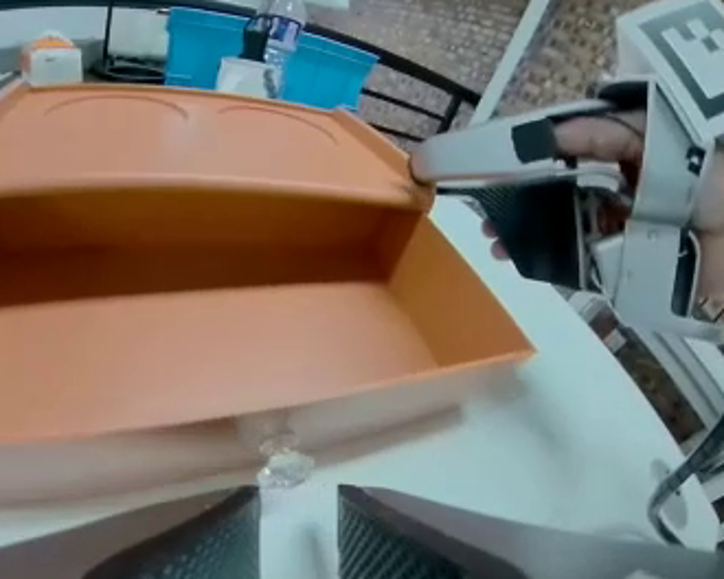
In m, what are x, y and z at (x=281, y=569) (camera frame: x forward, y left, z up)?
(0.090, 0.025, -0.098)

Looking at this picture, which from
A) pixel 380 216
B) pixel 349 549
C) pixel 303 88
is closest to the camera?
pixel 349 549

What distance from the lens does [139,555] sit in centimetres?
4.8

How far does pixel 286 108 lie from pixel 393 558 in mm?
279

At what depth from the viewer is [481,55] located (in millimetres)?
2106

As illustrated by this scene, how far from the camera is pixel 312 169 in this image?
173 mm

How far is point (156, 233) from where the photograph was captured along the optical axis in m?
0.15

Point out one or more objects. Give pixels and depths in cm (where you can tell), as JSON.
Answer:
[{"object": "open tray", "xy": [183, 356], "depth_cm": 12.5}, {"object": "small clear knob", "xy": [281, 470]}]

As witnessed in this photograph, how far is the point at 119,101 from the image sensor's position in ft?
0.50

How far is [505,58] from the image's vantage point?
183.7cm

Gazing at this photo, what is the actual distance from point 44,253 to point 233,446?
0.462ft

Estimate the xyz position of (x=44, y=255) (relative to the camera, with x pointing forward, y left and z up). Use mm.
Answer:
(121, 156, 22)

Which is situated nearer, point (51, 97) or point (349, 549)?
point (349, 549)

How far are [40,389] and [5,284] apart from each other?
64 mm

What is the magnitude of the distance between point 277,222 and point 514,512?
0.670 feet

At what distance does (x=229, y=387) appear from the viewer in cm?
12.6

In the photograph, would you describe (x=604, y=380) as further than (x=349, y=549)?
Yes

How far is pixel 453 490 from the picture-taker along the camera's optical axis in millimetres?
145
